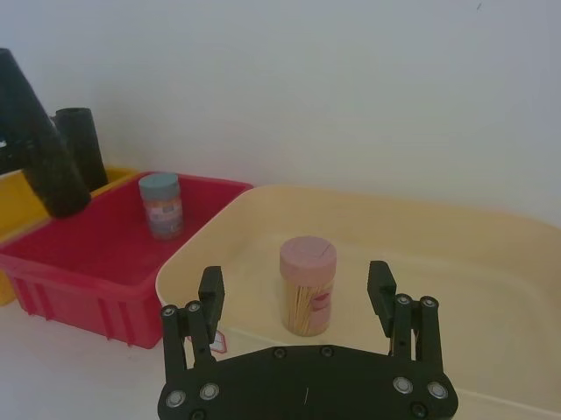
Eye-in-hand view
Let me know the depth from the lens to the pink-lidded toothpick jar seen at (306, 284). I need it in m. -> 0.289m
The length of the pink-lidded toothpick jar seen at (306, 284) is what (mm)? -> 92mm
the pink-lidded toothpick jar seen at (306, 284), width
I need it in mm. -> 43mm
